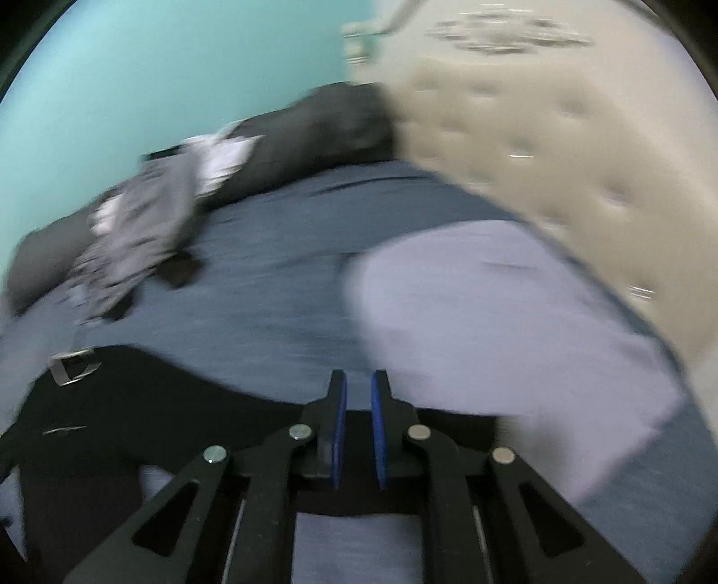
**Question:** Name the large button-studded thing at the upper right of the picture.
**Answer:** A bed's headboard

**Question:** How far away from the viewer does point <220, 420> sit? I need it in millimetres.
**Answer:** 242 mm

**Question:** From the camera's point of view, which is nearer: the spot located at <157, 404> or point <482, 211>?
**Answer:** the spot located at <157, 404>

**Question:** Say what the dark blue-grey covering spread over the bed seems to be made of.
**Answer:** It seems to be made of woven fabric.

**Question:** the pale lilac pillow located at <494, 324> further than 100 mm from cam
**Answer:** yes

**Question:** Which is more close to camera, the cream tufted headboard located at <561, 135> or point <366, 528>?
**Answer:** point <366, 528>

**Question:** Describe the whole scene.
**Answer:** A bed with dark bedding stands beside a turquoise wall, with a pale lilac pillow near its cream tufted headboard. Grey and white clothing lies against a long dark pillow or cushion at the far side, and a black item with a metal buckle lies nearer the camera. The gripper's two dark jaws reach in from the bottom, and the picture is somewhat blurred.

